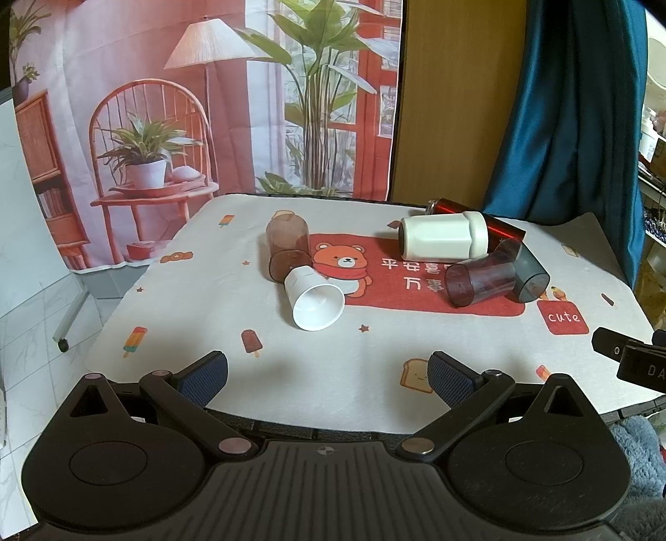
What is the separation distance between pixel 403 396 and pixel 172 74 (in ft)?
2.73

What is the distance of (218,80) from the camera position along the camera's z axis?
2.015ft

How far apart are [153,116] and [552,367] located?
0.98m

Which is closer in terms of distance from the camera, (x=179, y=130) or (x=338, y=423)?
(x=338, y=423)

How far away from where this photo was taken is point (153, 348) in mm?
337

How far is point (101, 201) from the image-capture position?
76.6 cm

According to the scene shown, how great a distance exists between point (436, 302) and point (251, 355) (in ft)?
0.84

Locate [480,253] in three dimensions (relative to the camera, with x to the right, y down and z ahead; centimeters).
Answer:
(23.3, -4.1, 43.3)

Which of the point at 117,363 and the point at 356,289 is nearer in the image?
the point at 117,363

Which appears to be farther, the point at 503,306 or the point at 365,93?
the point at 365,93

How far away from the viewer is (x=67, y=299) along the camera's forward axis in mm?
1019

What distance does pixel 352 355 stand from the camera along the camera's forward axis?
13.65 inches

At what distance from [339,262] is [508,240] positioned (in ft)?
0.91

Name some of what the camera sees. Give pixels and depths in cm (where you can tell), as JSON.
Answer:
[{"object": "table", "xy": [175, 366]}, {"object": "plain wooden panel", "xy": [453, 104], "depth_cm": 59.1}, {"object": "printed backdrop", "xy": [166, 104], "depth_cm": 62.8}]

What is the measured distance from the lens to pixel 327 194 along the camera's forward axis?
84.8cm

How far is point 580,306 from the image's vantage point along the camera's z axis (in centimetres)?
40.4

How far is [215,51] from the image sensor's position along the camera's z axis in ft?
1.84

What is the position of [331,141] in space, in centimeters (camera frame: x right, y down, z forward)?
(1.1, -36.1, 75.1)
